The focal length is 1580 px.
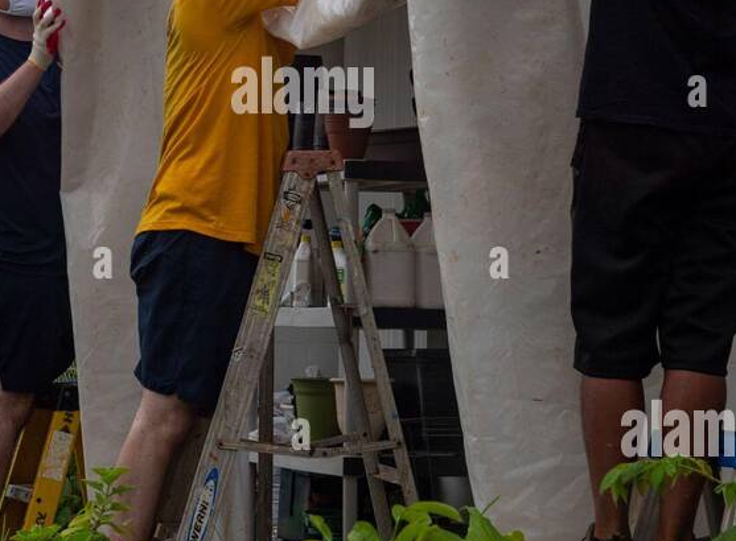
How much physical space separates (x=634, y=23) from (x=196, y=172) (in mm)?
1363

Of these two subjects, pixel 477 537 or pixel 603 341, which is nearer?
pixel 477 537

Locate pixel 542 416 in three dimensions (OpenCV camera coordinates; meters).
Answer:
(0.31, 0.26, 2.88)

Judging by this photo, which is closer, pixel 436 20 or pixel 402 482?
pixel 436 20

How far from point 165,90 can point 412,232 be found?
36.6 inches

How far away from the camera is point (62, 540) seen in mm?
3168

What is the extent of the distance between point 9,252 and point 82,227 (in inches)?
15.4

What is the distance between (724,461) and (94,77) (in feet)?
6.79

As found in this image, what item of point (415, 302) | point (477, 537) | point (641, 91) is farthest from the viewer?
point (415, 302)

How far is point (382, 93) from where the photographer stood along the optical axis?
6577 millimetres

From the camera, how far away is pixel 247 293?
3.78 m

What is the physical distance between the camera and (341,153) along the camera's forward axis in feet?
12.4

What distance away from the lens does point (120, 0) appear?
4492mm

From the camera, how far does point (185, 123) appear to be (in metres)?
3.79

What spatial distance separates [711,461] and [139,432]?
144 cm

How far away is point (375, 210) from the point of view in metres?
5.36

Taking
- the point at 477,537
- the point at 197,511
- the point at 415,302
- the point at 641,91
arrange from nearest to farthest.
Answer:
the point at 477,537, the point at 641,91, the point at 197,511, the point at 415,302

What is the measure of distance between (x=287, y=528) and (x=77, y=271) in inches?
60.5

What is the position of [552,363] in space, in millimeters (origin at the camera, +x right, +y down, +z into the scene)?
(334, 167, 2900)

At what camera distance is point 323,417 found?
4.49m

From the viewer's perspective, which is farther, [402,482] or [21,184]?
[21,184]

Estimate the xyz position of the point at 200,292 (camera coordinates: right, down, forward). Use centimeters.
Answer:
(-39, 5, 371)

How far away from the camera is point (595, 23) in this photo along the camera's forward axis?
9.07 feet
